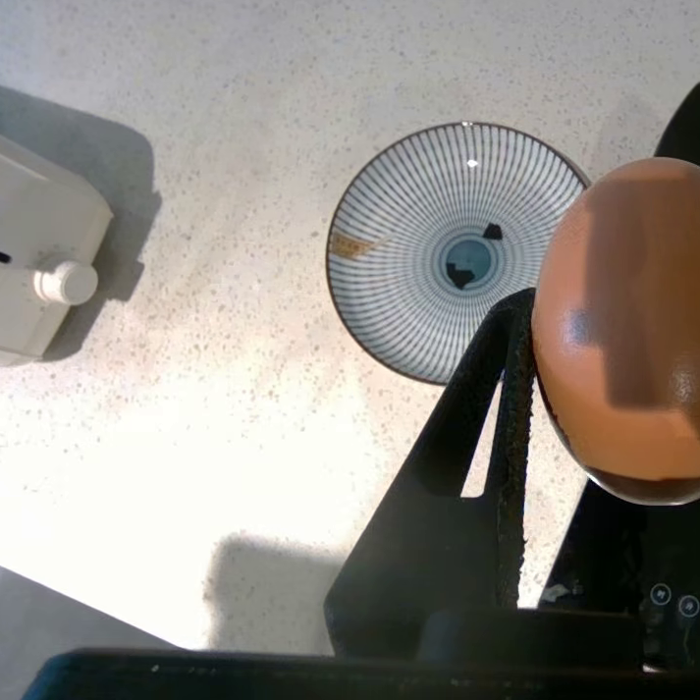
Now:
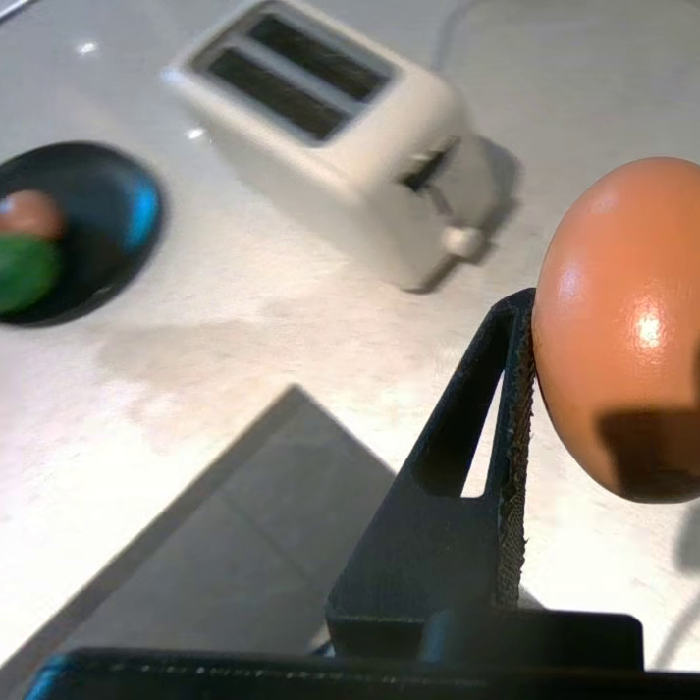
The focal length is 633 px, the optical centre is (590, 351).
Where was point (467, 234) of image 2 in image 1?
[62, 275]
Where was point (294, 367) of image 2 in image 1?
out of view
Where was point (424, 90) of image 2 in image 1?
out of view
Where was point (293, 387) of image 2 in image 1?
out of view
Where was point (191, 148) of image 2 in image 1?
out of view
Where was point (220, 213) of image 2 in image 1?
out of view
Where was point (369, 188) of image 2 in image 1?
out of view
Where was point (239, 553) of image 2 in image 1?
out of view
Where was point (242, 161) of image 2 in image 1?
out of view
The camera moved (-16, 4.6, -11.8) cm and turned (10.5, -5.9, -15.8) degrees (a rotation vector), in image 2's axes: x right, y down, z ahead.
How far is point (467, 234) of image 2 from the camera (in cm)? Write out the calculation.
Match in image 1: (62, 275)
Lens distortion: too large to triangulate
Depth by eye ~ 53.4 cm
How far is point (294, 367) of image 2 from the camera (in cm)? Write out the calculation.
Match in image 1: out of view, so can't triangulate
Depth by eye ~ 55.4 cm
